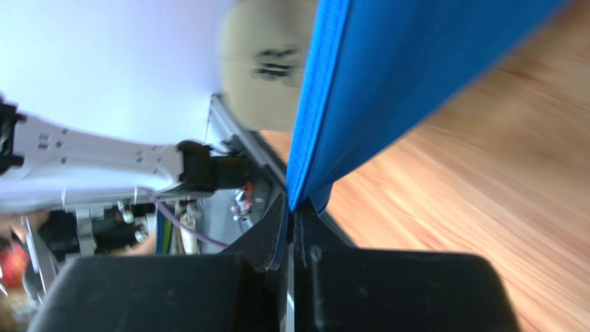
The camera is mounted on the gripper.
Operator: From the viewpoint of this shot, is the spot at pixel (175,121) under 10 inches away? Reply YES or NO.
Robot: NO
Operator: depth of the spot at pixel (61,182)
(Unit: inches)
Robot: 27.5 inches
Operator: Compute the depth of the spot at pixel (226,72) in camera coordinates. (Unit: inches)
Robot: 13.4 inches
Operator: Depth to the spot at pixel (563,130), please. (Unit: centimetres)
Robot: 16.7 centimetres
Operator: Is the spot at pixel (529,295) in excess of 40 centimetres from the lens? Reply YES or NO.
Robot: NO
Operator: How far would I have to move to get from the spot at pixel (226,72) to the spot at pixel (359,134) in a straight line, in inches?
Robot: 9.8 inches
